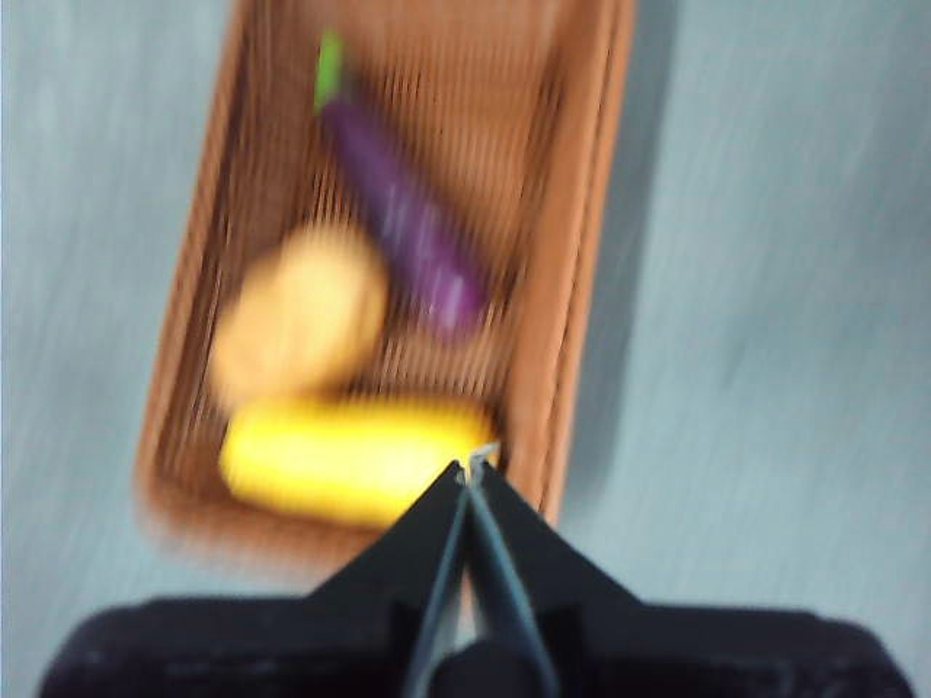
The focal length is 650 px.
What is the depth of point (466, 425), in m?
0.295
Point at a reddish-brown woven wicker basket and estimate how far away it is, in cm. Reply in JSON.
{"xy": [584, 291], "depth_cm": 28.0}
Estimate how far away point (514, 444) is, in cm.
30.3
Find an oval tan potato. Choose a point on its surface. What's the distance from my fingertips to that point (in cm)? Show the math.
Where the fingertips would meet: at (476, 473), depth ~ 13.4 cm
Oval tan potato: at (300, 313), depth ~ 28.9 cm
Forward = object depth - fingertip depth = 28.9 - 13.4 = 15.5 cm
Right of the fingertips ~ -7.8 cm
Down from the fingertips ~ -4.1 cm
Distance = sqrt(forward**2 + right**2 + down**2) = sqrt(15.5**2 + (-7.8)**2 + (-4.1)**2) = 17.8 cm
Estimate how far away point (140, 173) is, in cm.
40.1
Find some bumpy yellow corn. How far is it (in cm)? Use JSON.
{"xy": [348, 457], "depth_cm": 29.2}
